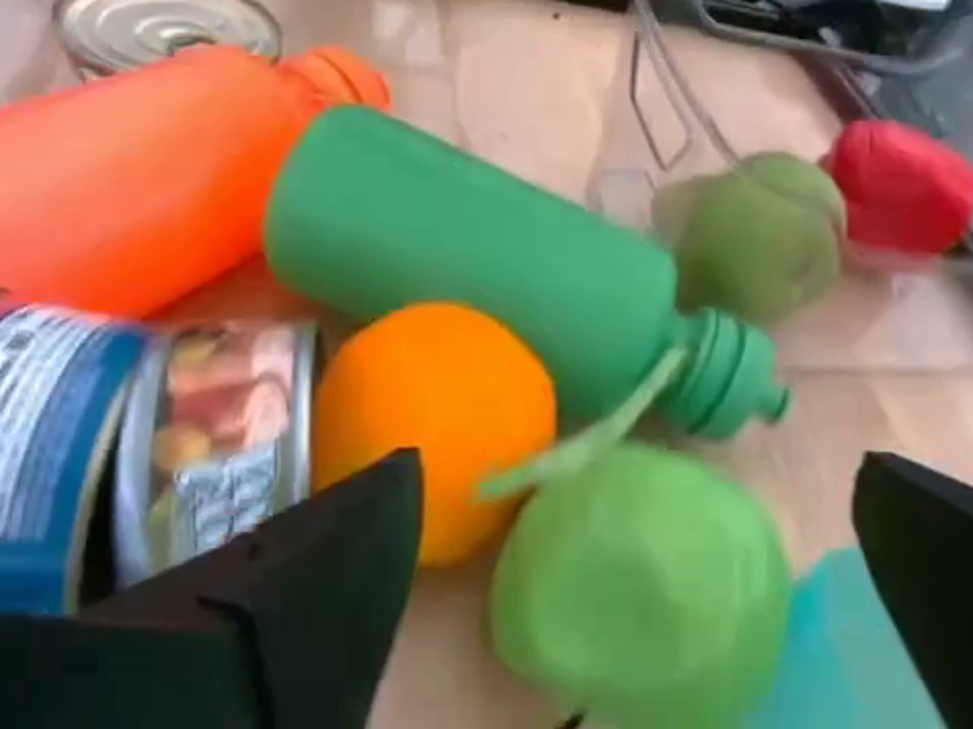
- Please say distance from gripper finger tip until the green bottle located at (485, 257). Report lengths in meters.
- 0.101 m.
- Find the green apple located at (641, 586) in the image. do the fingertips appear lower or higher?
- Higher.
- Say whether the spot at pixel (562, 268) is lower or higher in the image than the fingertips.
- Higher.
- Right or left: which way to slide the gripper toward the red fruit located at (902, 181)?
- Right.
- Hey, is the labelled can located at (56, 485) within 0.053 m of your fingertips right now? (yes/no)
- No.
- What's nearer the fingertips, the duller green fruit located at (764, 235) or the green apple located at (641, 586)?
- The green apple.
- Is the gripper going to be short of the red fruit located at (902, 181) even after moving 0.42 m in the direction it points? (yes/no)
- No.
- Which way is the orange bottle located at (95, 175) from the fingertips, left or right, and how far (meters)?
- Left 0.144 m.
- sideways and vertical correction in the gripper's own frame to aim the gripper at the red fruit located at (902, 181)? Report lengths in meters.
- Right 0.156 m and up 0.024 m.
